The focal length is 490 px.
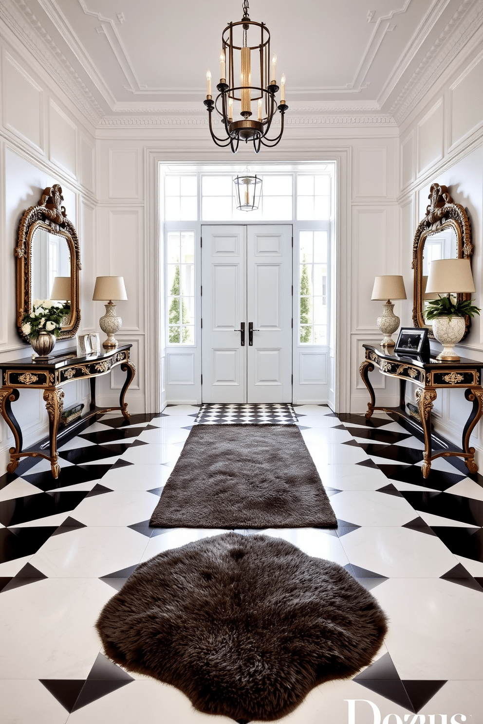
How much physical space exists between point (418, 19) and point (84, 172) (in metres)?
3.48

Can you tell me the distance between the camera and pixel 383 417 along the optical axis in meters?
5.61

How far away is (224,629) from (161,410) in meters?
4.31

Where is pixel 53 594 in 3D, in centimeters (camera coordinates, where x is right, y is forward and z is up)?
(-79, 208, -98)

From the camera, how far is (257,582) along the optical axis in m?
2.05

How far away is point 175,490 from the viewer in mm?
3266

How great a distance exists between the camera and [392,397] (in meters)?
5.83

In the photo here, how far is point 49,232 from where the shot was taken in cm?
438

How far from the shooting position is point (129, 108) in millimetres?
5449

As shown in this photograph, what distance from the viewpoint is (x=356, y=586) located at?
207 cm

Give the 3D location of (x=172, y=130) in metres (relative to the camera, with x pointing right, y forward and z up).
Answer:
(-0.80, 5.67, 2.67)

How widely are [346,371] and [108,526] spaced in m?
3.75

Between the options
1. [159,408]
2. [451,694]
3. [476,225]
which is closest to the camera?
[451,694]

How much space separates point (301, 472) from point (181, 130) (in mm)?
4179

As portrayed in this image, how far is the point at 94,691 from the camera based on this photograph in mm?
1544

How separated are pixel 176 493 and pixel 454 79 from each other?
13.1 ft

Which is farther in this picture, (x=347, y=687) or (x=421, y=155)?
(x=421, y=155)

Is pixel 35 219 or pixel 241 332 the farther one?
pixel 241 332

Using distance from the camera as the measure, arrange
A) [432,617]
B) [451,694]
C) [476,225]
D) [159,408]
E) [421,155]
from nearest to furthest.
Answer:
[451,694] < [432,617] < [476,225] < [421,155] < [159,408]

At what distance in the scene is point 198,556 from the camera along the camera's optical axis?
230cm

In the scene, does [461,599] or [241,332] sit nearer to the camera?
[461,599]

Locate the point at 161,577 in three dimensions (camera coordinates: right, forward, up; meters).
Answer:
(-0.34, 2.12, -0.92)

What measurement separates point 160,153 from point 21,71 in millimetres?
2077
